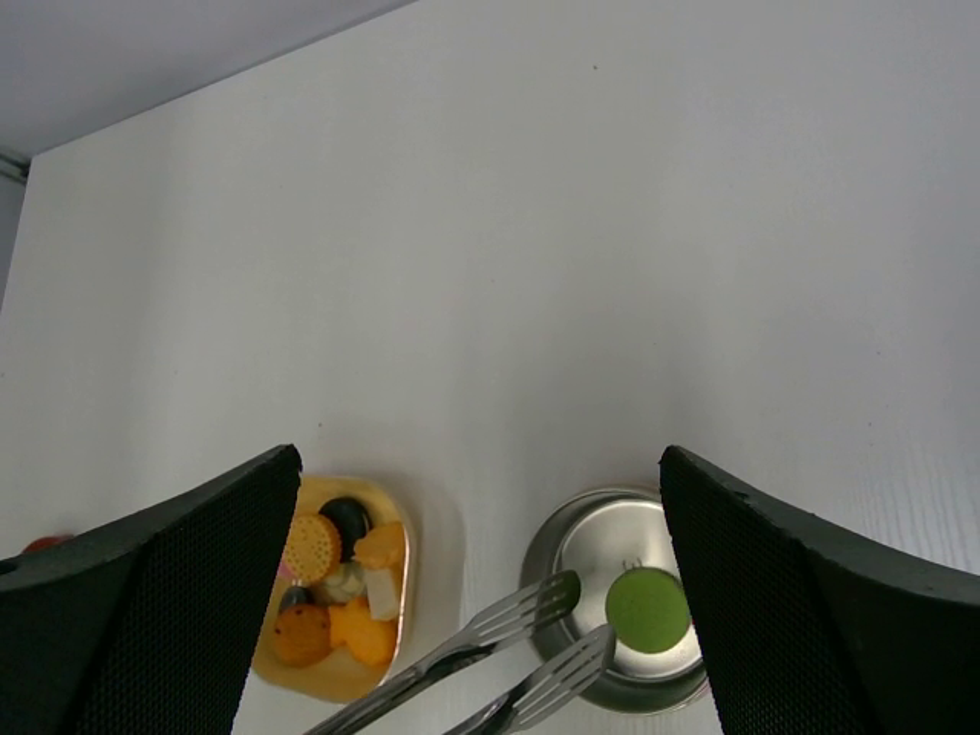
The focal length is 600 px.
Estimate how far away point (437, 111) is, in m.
0.50
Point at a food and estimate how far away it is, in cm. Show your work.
Pixel: (300, 634)
Opposite edges: (299, 605), (302, 666)
Apparent size = sqrt((302 - 299)^2 + (666 - 605)^2) = 61 px
Real size ≈ 4.2 cm
Depth = focal length * real size / apparent size = 600 * 4.2 / 61 = 41.3 cm
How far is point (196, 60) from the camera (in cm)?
64.3
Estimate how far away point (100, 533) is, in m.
0.09
